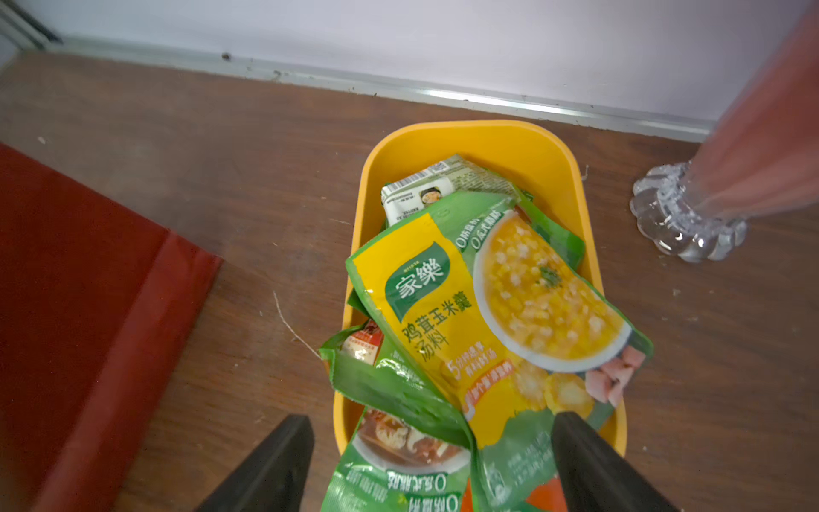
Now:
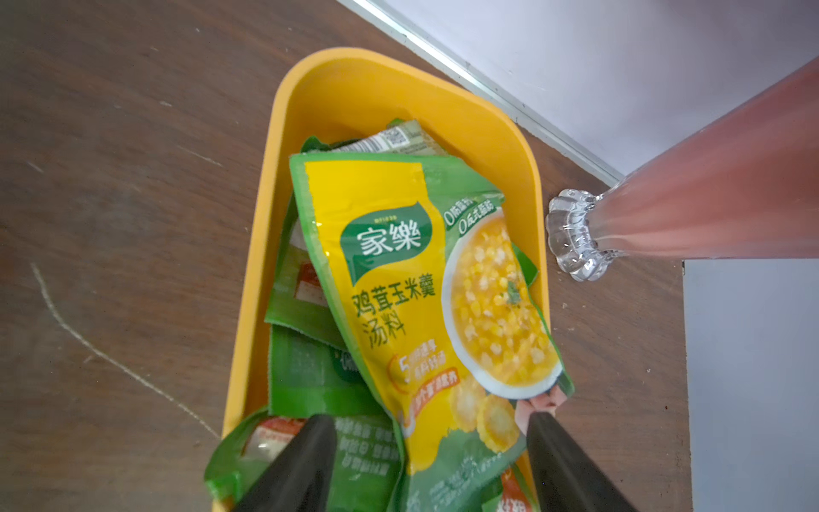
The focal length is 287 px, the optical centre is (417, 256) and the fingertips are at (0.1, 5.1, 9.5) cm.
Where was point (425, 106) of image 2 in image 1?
[465, 142]
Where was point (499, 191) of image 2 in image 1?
[508, 197]
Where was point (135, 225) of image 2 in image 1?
[311, 265]
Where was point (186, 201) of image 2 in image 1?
[333, 248]
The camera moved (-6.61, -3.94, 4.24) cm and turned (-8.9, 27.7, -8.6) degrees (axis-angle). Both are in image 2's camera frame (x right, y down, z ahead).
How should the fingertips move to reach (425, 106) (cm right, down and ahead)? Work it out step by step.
In image 1: (465, 142)
Lens distortion: small
With the camera's turn undone = (465, 142) rotated by (8.9, -27.7, 8.6) degrees = (344, 81)
Parallax in x = 344 - 425 = -81 px
Pixels from centre = 344 - 417 = -73 px
Depth = (focal length * move right - pixels from centre * move ahead) / parallax = (287 * (-6.61) - (-73) * 4.24) / (-81) = (-1897.07 - (-309.52)) / (-81) = -1587.55 / (-81) = 19.6 cm
Right of the camera ≈ 0.5 cm
Down from the camera ≈ -9.6 cm
Offset = (right, down, depth) - fingertips = (0.5, -9.6, 19.6) - (0.1, 5.1, 9.5) = (0.4, -14.7, 10.1) cm
Between the fingers? no
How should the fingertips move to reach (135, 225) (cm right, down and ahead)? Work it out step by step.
In image 1: (311, 265)
Lens distortion: small
With the camera's turn undone = (311, 265) rotated by (8.9, -27.7, 8.6) degrees = (99, 177)
Parallax in y = 177 - 225 = -48 px
Pixels from centre = 177 - 256 = -79 px
Depth = (focal length * move down - pixels from centre * move ahead) / parallax = (287 * (-3.94) - (-79) * 4.24) / (-48) = (-1130.78 - (-334.96)) / (-48) = -795.82 / (-48) = 16.6 cm
Right of the camera = (x - centre x) * depth / focal length = (135 - 417) * 16.6 / 287 = -16.3 cm
Down from the camera = (y - centre y) * depth / focal length = (225 - 256) * 16.6 / 287 = -1.8 cm
Offset = (right, down, depth) - fingertips = (-16.3, -1.8, 16.6) - (0.1, 5.1, 9.5) = (-16.4, -6.9, 7.1) cm
Between the fingers? no
